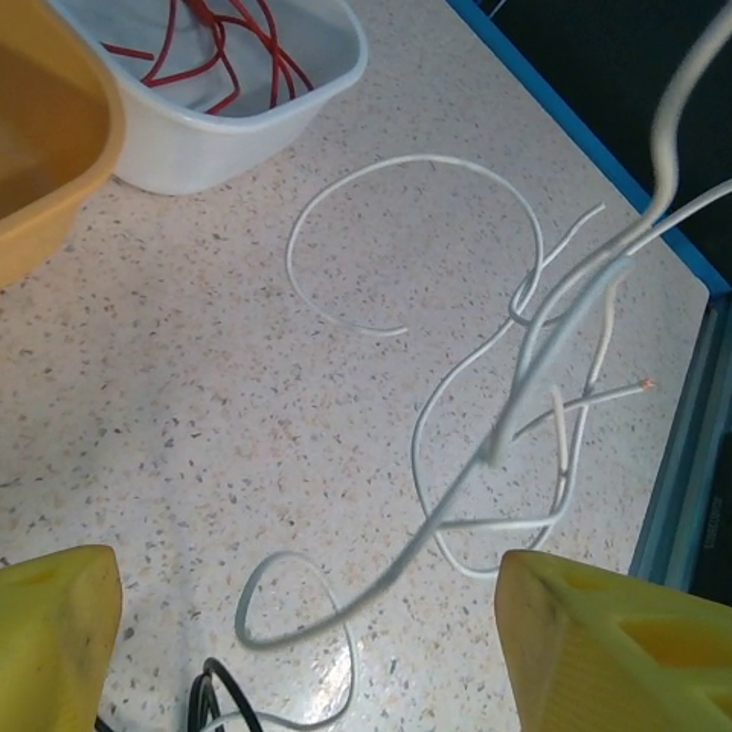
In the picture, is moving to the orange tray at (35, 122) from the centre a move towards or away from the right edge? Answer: away from
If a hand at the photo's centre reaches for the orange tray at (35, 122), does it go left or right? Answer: left
